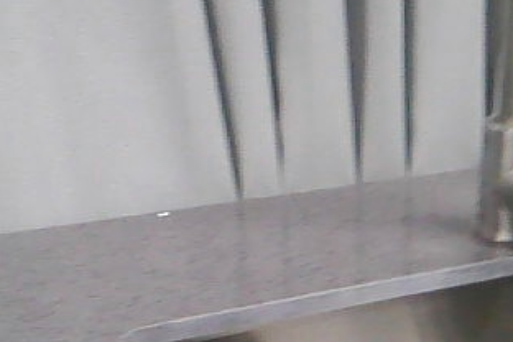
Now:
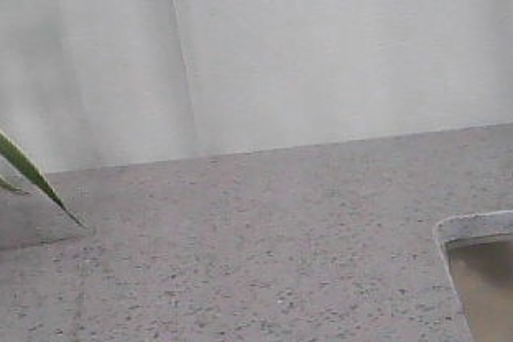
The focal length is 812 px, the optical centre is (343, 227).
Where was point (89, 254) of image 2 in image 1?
out of view
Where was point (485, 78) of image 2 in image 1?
[169, 165]
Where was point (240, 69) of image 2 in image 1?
out of view
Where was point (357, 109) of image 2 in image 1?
[37, 197]
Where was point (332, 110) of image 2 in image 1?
[9, 200]
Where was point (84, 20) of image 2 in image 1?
out of view
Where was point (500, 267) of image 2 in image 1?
out of view
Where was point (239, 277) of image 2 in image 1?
out of view
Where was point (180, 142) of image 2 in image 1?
out of view
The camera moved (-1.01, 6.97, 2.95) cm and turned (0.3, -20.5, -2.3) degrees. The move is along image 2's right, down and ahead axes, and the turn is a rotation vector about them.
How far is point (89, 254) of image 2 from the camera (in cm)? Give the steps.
Same point in image 1: out of view, so can't triangulate
Depth ≈ 49.5 cm
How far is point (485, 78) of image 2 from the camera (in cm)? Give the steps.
Same point in image 1: (169, 165)
Lens distortion: small
Corrected for the turn = (169, 165) rotated by (-0.3, 20.5, 2.3) degrees = (465, 169)
Parallax in y = 169 − 78 = 91 px
Pixels from centre = 169 − 227 = -58 px
Depth = (focal length × move down − pixels from centre × move ahead) ÷ parallax = (812 × 6.97 − (-58) × 2.95) ÷ 91 = (5659.64 − (-171.1)) ÷ 91 = 5830.74 ÷ 91 = 64.1 cm
